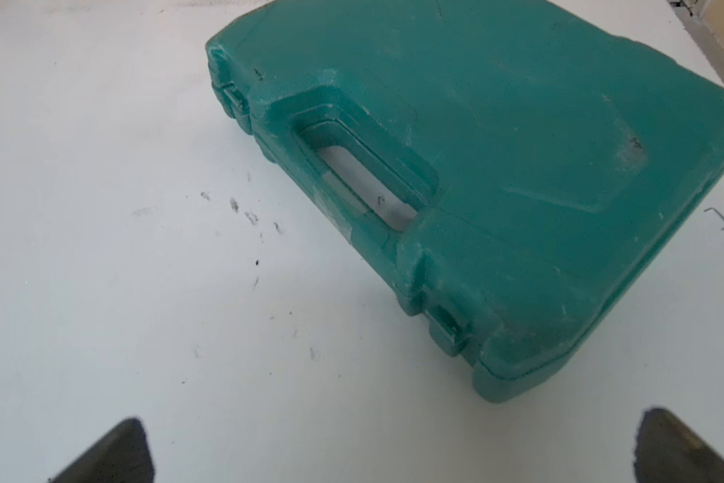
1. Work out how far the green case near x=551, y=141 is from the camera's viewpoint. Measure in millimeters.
Around 226 mm.
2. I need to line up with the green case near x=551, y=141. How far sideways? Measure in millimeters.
Right by 77 mm.
